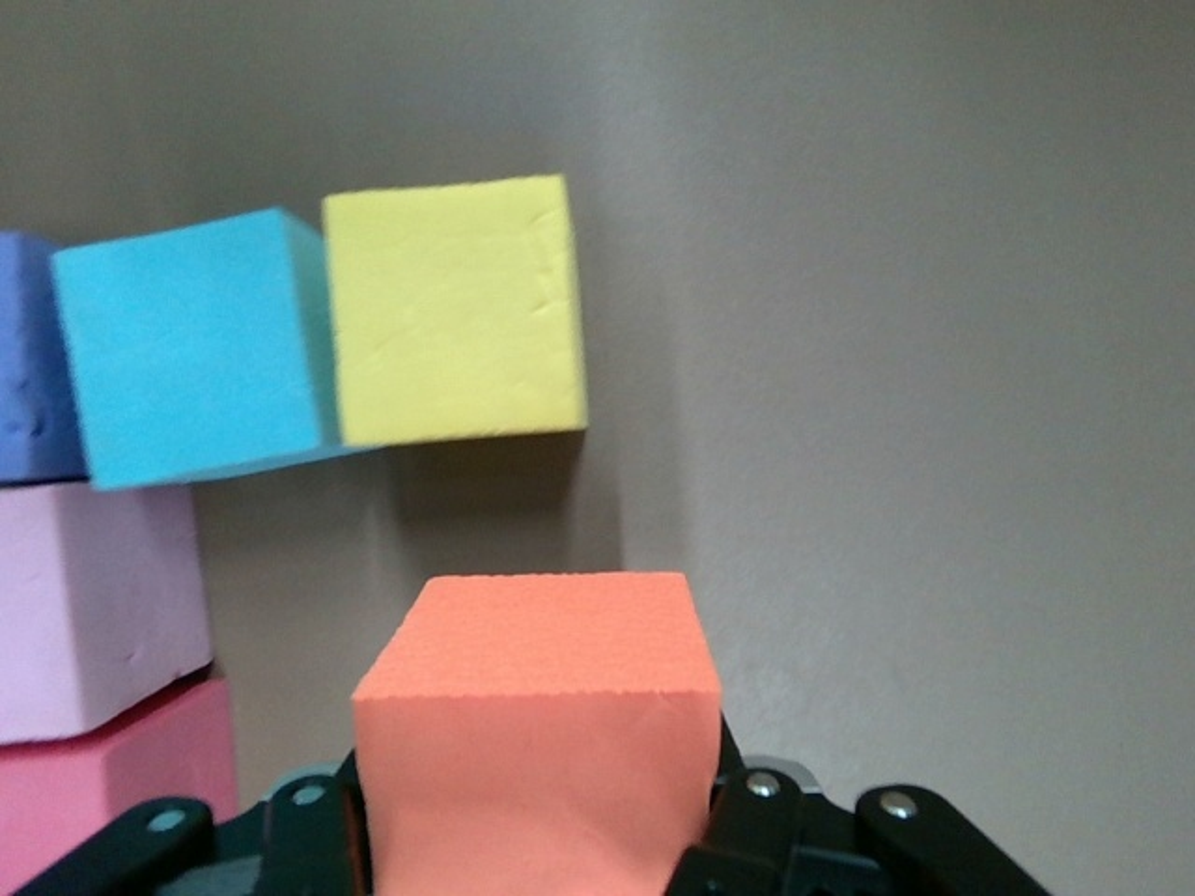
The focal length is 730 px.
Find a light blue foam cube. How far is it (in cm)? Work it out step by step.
Location: (196, 327)
Edge pixels: (183, 228), (226, 475)
Size in the image = sqrt((226 - 183)^2 + (475 - 228)^2) = 251 px
True size ≈ 6.1 cm
Depth = focal length * true size / size in the image = 730 * 6.1 / 251 = 17.7 cm
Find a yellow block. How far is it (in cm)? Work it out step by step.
Location: (454, 279)
Edge pixels: (445, 188), (466, 437)
Size in the image = sqrt((466 - 445)^2 + (437 - 188)^2) = 250 px
True size ≈ 6.1 cm
Depth = focal length * true size / size in the image = 730 * 6.1 / 250 = 17.8 cm
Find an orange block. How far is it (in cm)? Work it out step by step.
Location: (536, 717)
Edge pixels: (357, 734), (717, 734)
Size in the image = 717 - 357 = 360 px
True size ≈ 5.7 cm
Depth = focal length * true size / size in the image = 730 * 5.7 / 360 = 11.6 cm
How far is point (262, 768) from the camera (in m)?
0.235
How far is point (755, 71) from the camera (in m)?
0.231
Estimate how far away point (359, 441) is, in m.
0.174
